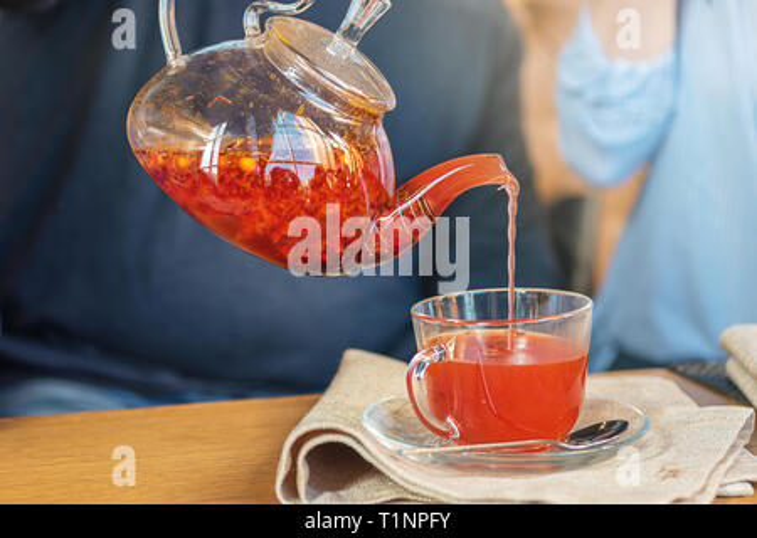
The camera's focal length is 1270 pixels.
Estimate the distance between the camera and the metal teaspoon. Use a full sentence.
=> The metal teaspoon appears at a camera distance of 24.3 inches.
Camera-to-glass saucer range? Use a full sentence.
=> In camera coordinates, the glass saucer has a depth of 25.8 inches.
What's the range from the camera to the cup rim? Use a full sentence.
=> The range from the camera to the cup rim is 24.0 inches.
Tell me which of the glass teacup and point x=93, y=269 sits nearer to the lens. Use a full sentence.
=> Between point x=93, y=269 and the glass teacup, the nearer to the camera turns out to be the glass teacup.
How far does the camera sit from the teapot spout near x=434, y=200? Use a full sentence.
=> The teapot spout near x=434, y=200 has a depth from the camera of 25.7 inches.
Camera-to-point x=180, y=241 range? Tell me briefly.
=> Point x=180, y=241 appears at a camera distance of 38.6 inches.
